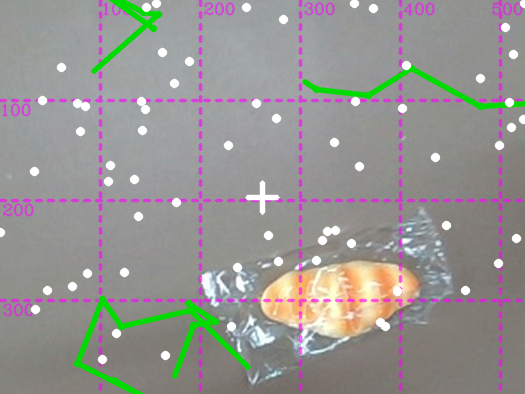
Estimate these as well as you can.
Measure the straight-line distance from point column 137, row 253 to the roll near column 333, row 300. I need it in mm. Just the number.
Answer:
171
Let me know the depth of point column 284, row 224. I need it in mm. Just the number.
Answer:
582
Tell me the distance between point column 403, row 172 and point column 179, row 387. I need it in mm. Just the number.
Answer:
268
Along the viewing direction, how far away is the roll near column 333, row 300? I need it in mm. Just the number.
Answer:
576
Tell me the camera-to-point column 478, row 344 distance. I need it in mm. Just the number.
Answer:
601
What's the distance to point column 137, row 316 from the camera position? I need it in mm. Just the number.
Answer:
572
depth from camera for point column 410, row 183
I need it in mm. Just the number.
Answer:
590
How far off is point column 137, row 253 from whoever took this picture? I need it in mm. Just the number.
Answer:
571
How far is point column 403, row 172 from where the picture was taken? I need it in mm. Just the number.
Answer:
590
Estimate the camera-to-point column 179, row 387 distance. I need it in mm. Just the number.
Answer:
576
